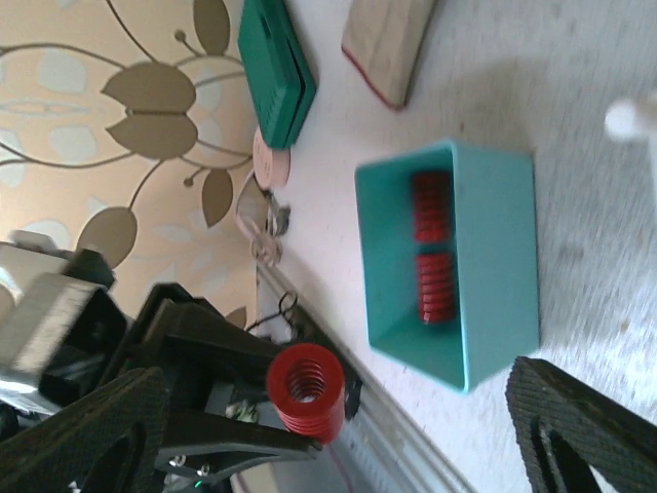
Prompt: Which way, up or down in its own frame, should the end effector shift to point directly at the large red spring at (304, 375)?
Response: down

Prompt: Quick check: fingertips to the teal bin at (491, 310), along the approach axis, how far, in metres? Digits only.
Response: 0.119

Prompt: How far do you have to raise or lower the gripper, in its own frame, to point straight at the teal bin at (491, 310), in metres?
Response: 0.065 down

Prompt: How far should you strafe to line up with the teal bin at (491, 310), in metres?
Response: 0.092 to the right

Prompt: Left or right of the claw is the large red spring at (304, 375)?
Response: left

